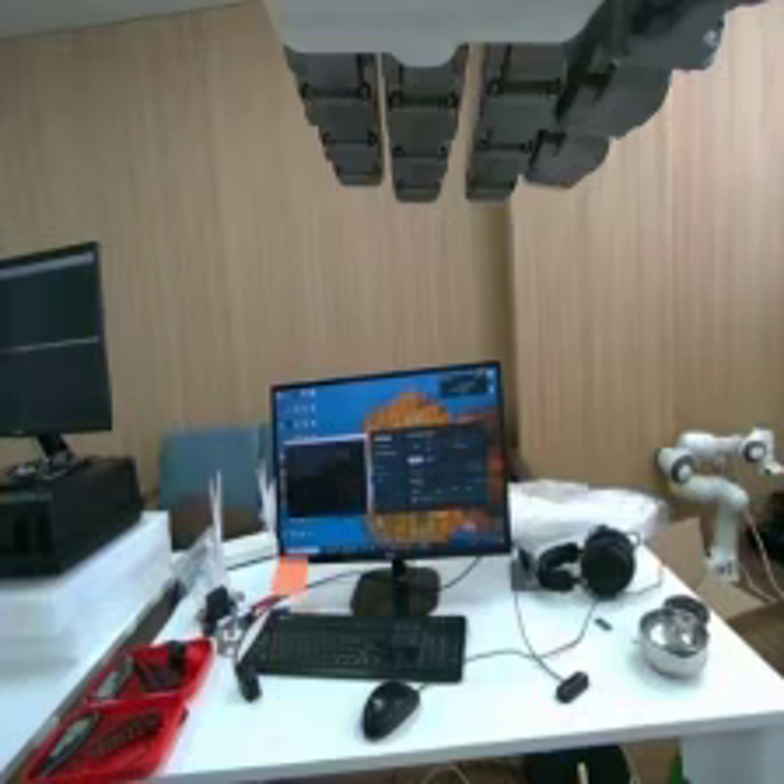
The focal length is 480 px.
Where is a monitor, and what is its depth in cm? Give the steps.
Pixel: (393, 467)
Edges: (279, 477), (506, 465)
Size in the image = sqrt((506 - 279)**2 + (477 - 465)**2) = 227 px
Physical size ~ 53.2 cm
Depth = focal length * physical size / size in the image = 480 * 53.2 / 227 = 112.5 cm
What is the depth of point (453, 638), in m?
0.938
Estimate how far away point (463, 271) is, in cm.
274.5
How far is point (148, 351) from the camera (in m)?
2.843
